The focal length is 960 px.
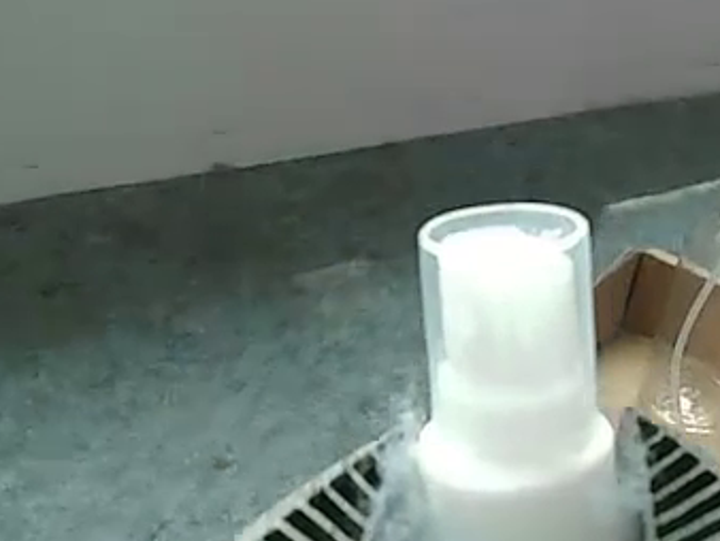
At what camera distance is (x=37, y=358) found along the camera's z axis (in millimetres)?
383

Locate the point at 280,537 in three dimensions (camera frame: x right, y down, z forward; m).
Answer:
(-0.009, 0.031, 0.112)

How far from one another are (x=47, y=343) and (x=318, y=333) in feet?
0.338

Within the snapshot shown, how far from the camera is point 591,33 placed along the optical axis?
54.7cm

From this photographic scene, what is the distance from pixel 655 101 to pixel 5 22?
37.9 cm

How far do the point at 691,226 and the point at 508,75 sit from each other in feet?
0.445

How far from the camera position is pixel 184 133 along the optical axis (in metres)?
0.476

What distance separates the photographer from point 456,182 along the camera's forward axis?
0.506 m

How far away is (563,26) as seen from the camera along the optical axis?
1.754ft

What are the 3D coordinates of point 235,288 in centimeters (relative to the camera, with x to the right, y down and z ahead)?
(-5.3, 0.8, 42.3)

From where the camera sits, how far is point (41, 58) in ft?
1.405

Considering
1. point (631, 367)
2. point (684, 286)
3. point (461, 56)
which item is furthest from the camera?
point (461, 56)

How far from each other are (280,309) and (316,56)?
0.140 meters

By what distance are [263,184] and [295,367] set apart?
0.442ft

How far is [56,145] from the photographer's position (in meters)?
0.454

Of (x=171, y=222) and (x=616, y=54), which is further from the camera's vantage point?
(x=616, y=54)

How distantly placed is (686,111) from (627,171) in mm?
98

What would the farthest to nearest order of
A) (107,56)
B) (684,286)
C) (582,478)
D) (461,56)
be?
1. (461,56)
2. (107,56)
3. (684,286)
4. (582,478)

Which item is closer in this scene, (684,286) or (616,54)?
(684,286)

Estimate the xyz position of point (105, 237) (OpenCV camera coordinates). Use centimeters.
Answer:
(-11.2, -1.4, 44.7)

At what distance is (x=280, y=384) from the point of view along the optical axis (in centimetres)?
37.7

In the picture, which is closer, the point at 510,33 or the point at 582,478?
the point at 582,478

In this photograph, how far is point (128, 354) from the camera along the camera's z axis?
387 millimetres
